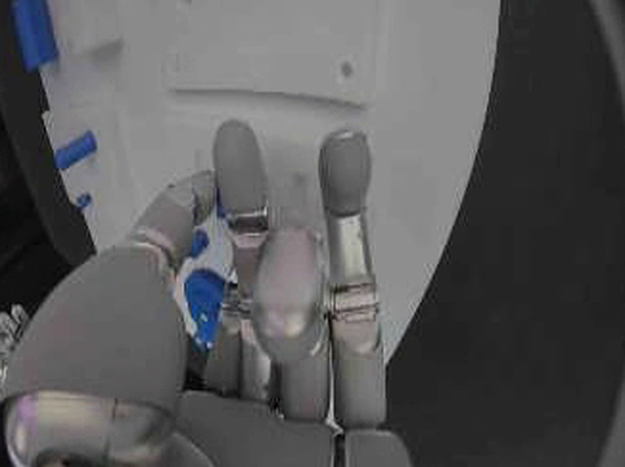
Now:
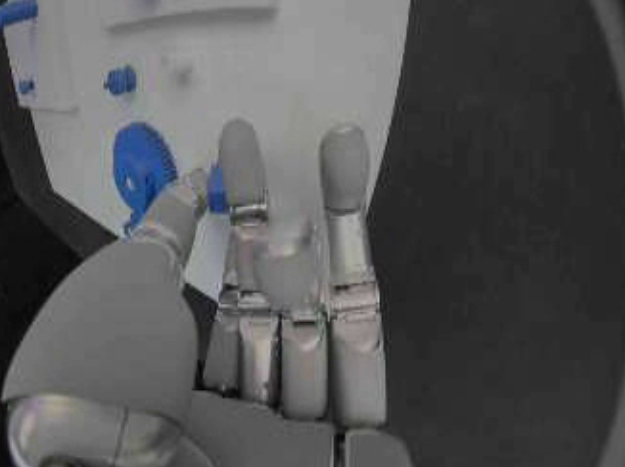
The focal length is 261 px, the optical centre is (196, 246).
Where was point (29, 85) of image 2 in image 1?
[86, 198]
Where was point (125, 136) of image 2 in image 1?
[200, 283]
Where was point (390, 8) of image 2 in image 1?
[423, 267]
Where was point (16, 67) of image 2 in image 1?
[65, 173]
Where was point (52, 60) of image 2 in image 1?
[114, 192]
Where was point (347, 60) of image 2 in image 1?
[387, 289]
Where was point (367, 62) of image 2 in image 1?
[400, 293]
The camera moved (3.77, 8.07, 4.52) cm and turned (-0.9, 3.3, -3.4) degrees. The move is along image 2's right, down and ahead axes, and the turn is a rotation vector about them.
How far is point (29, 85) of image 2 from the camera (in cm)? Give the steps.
Same point in image 1: (86, 198)
Lens distortion: too large to triangulate
Depth by eye ≈ 21.2 cm
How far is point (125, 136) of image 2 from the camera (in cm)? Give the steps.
Same point in image 1: (200, 283)
Lens distortion: too large to triangulate
Depth by eye ≈ 16.8 cm
